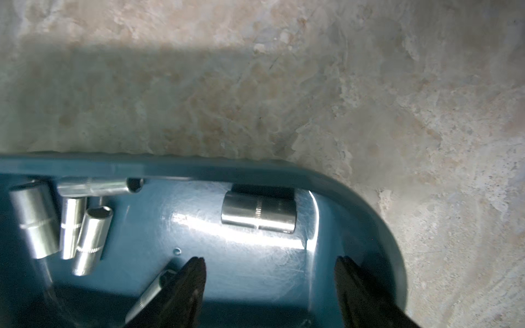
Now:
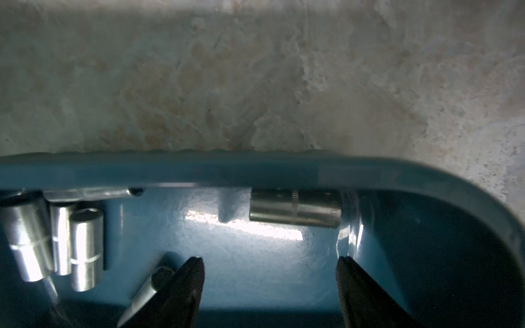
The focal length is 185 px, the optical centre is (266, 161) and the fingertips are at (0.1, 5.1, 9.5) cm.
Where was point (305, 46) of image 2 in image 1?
[344, 71]
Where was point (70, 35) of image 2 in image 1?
[154, 51]
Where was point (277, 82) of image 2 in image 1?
[319, 98]
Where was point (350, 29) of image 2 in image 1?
[382, 59]
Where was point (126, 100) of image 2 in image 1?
[191, 105]
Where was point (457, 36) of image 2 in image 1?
[467, 70]
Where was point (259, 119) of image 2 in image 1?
[301, 127]
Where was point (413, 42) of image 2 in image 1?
[431, 72]
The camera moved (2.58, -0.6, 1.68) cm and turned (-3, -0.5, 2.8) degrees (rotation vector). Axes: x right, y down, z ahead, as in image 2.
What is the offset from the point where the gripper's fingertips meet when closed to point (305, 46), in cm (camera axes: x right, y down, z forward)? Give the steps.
Match in image 1: (344, 71)
Lens distortion: small
With the camera's turn undone = (344, 71) rotated by (3, 0.5, -2.8) degrees = (343, 54)
Parallax in x = 343 - 305 = 38 px
Pixels from centre = 343 - 266 = 77 px
Depth = (focal length · move right - pixels from centre · move ahead) / parallax = (185 · 2.58 - 77 · 1.68) / 38 = (477.3 - 129.36) / 38 = 347.94 / 38 = 9.2 cm
Right of the camera ≈ 1.9 cm
Down from the camera ≈ -5.3 cm
Offset = (right, down, depth) - fingertips = (1.9, -5.3, 9.2) - (0.1, 5.1, 9.5) = (1.8, -10.4, -0.3) cm
Between the fingers? no
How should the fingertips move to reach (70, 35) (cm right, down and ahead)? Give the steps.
Match in image 1: (154, 51)
Lens distortion: small
With the camera's turn undone = (154, 51) rotated by (3, 0.5, -2.8) degrees = (147, 44)
Parallax in x = 147 - 70 = 77 px
Pixels from centre = 147 - 266 = -119 px
Depth = (focal length · move right - pixels from centre · move ahead) / parallax = (185 · 2.58 - (-119) · 1.68) / 77 = (477.3 - (-199.92)) / 77 = 677.22 / 77 = 8.8 cm
Right of the camera ≈ -9.4 cm
Down from the camera ≈ -5.6 cm
Offset = (right, down, depth) - fingertips = (-9.4, -5.6, 8.8) - (0.1, 5.1, 9.5) = (-9.5, -10.7, -0.7) cm
Between the fingers? no
